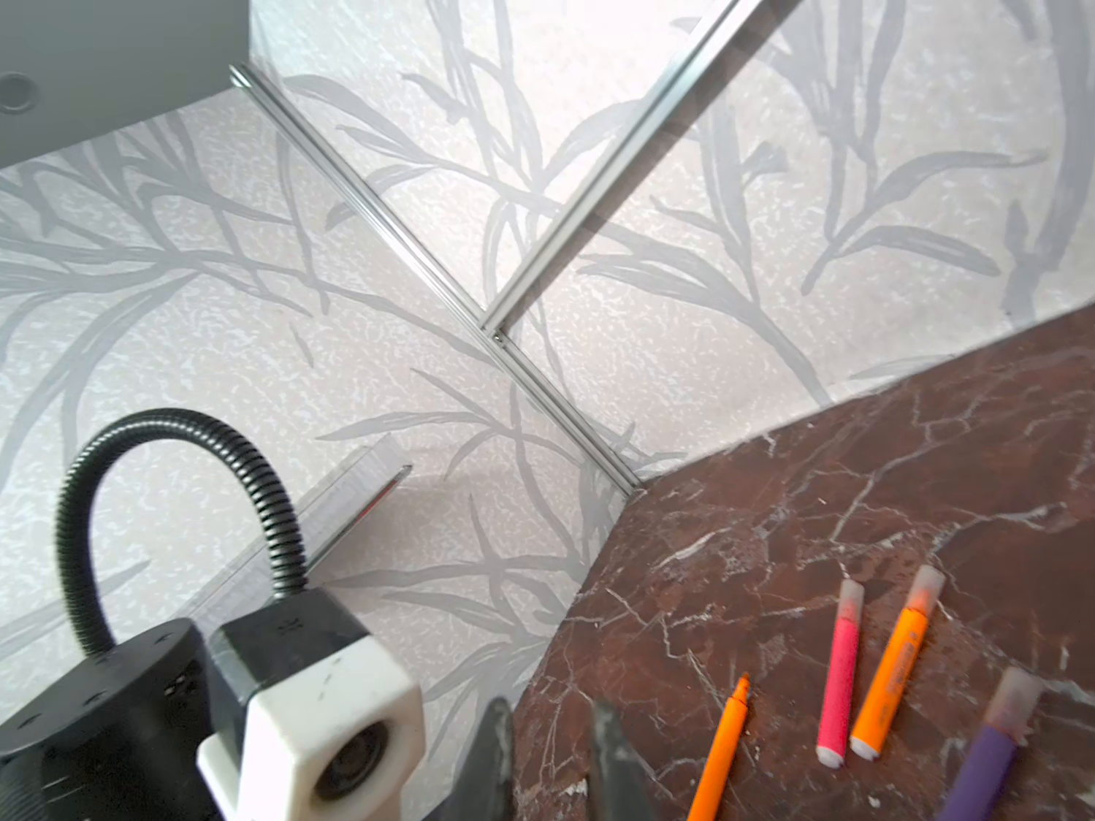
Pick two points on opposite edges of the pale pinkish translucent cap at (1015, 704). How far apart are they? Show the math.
Real span ≈ 3.5 cm
Endpoints: (1002, 732), (1030, 674)
Span in the image = √((1030 − 1002)² + (732 − 674)²) = 64 px
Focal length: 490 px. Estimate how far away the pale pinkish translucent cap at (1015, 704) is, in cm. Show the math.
Depth = focal length × real span ÷ span in the image = 490 × 3.5 ÷ 64 = 26.8 cm
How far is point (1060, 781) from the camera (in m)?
0.239
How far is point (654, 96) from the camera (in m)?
0.504
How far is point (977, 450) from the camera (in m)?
0.404
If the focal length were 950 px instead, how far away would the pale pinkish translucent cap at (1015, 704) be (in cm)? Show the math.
Depth = focal length × real span ÷ span in the image = 950 × 3.5 ÷ 64 = 52.0 cm
